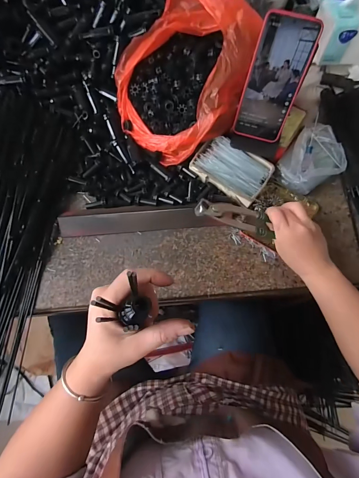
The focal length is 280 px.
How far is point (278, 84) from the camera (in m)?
0.41
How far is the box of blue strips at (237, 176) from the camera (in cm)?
48.4
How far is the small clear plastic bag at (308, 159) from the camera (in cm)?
48.8
